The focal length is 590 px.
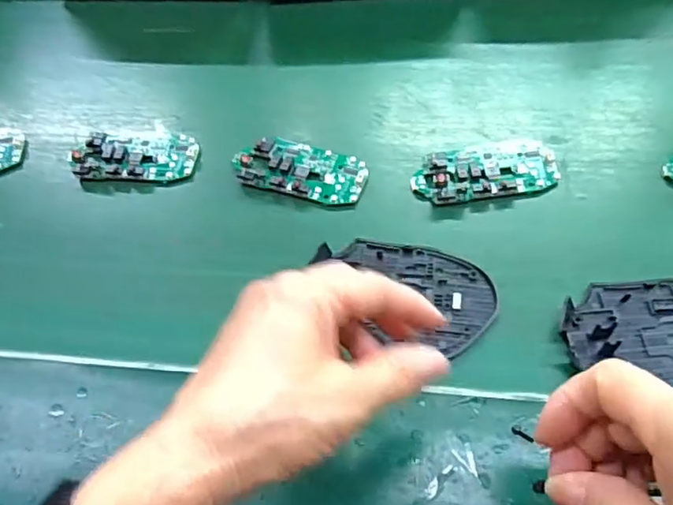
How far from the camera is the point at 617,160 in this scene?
41.1cm

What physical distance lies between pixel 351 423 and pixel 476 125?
0.287 meters

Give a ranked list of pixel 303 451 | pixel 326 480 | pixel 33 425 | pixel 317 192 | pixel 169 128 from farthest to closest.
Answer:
pixel 169 128 → pixel 317 192 → pixel 33 425 → pixel 326 480 → pixel 303 451

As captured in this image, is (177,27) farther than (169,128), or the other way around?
(177,27)

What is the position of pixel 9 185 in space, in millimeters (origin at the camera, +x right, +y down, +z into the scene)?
(-245, -50, 445)

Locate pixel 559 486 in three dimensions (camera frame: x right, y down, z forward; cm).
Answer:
(8.9, 9.4, 23.8)

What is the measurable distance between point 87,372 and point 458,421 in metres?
0.215

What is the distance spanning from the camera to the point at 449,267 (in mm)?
372

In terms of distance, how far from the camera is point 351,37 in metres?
0.505

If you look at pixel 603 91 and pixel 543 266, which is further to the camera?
pixel 603 91

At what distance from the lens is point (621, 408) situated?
0.211 m

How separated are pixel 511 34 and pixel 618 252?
8.88 inches

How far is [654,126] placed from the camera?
425mm

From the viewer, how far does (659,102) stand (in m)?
0.438

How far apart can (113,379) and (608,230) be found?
1.048 feet

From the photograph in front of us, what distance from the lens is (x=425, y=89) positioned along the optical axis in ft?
1.507

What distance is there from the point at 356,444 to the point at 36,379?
7.61 inches

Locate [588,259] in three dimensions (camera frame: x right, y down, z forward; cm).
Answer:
(15.7, 0.4, 36.9)

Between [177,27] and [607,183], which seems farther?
[177,27]

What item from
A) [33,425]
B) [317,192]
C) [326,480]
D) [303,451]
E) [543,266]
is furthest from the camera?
[317,192]

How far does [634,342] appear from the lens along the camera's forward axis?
336 mm

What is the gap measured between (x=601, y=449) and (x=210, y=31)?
450mm

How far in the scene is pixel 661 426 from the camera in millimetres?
197
